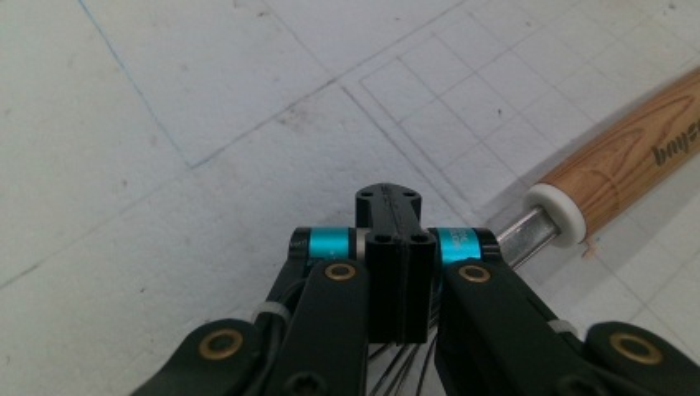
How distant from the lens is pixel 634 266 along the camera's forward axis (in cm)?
11.3

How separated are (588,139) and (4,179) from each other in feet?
0.685

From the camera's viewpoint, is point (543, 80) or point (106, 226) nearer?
point (106, 226)

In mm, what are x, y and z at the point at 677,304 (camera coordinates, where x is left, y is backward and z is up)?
(-100, -109, -32)

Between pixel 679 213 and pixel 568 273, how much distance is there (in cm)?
4.6

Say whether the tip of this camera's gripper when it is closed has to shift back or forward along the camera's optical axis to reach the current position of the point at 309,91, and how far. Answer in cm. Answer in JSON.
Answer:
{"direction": "forward", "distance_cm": 2.4}

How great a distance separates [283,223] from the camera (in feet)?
0.389

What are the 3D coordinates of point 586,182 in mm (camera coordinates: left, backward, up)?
(-73, -109, 5)

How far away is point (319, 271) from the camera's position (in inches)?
2.76

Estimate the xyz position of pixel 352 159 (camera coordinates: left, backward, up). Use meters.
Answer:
(-0.001, -0.127, 0.014)

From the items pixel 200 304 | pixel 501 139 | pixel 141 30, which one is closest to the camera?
pixel 200 304

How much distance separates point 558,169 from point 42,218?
173mm

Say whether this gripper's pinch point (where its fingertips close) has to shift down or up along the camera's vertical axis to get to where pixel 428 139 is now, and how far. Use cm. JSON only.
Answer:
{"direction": "up", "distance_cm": 2.9}

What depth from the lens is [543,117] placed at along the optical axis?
13.3 centimetres

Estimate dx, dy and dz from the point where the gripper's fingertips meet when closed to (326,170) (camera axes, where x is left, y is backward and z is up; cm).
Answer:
(1.8, -1.2, 1.7)

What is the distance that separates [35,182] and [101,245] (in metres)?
0.037

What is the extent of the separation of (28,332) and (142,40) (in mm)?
114

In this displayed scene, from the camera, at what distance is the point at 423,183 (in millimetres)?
123

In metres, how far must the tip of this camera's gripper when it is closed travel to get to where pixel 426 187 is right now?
0.022

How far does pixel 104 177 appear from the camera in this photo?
125mm

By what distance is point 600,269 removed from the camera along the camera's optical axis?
0.370 ft

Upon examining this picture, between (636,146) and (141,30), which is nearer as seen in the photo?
(636,146)

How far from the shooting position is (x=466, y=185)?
12.3 centimetres

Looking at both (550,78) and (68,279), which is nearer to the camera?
(68,279)

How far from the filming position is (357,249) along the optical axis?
8.1 cm

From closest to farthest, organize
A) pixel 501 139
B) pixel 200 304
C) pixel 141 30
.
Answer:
pixel 200 304 → pixel 501 139 → pixel 141 30

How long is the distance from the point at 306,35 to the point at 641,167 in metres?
0.129
